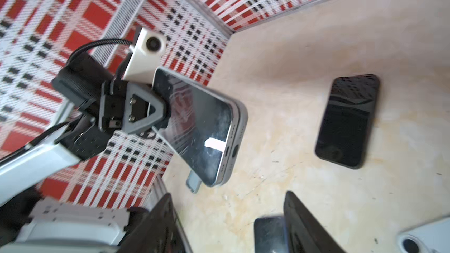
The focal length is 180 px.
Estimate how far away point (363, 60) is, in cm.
33.4
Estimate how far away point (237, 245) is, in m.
0.37
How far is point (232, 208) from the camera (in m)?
0.42
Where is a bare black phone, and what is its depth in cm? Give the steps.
Pixel: (346, 124)
Opposite edges: (337, 163), (359, 75)
Apparent span = sqrt((359 - 337)**2 + (163 - 75)**2) = 91 px
Physical span ~ 14.8 cm
Depth = focal length * physical span / apparent span = 180 * 14.8 / 91 = 29.3 cm
